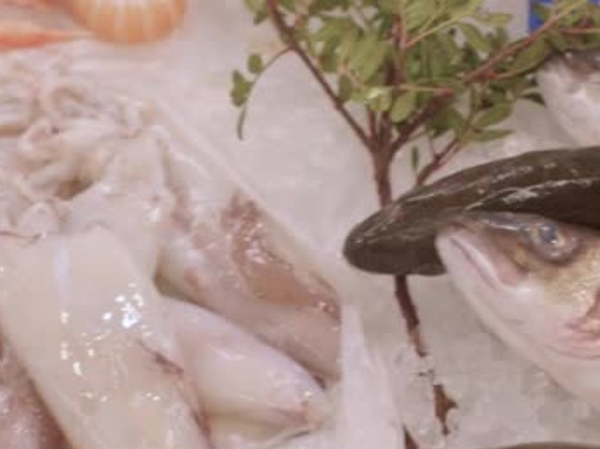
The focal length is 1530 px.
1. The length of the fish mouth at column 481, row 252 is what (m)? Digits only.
0.04
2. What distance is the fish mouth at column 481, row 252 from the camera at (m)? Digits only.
0.66
